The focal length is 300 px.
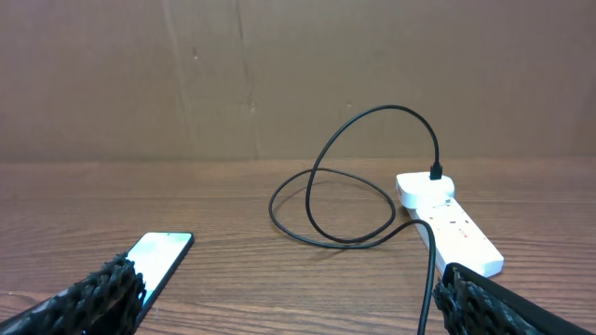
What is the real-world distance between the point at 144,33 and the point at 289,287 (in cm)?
54.3

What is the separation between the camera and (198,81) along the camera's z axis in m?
0.606

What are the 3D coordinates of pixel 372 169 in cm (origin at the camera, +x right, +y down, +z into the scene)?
(14.6, 0.7, 57.0)

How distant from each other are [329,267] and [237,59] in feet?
1.380

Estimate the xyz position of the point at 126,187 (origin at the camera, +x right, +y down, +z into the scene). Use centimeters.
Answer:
(-32.7, 4.2, 58.1)

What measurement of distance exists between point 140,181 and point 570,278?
2.189ft

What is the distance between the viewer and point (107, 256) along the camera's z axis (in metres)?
0.398

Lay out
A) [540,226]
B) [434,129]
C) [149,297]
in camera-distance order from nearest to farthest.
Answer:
[149,297]
[540,226]
[434,129]

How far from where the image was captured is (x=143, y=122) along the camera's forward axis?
667 millimetres

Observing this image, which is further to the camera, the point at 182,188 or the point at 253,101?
the point at 253,101

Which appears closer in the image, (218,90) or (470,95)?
(470,95)

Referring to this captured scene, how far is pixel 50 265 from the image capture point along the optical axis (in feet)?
1.278

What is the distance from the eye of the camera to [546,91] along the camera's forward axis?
52.3 centimetres

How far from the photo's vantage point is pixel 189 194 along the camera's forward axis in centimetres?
53.7

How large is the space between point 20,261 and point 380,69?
2.036 feet

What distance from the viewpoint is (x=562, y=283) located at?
0.305 meters

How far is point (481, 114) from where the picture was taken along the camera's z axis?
55.5 cm

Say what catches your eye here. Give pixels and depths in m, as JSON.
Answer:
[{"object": "socket", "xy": [466, 244], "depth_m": 0.331}, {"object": "brown cardboard wall", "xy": [298, 74], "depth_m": 0.572}]
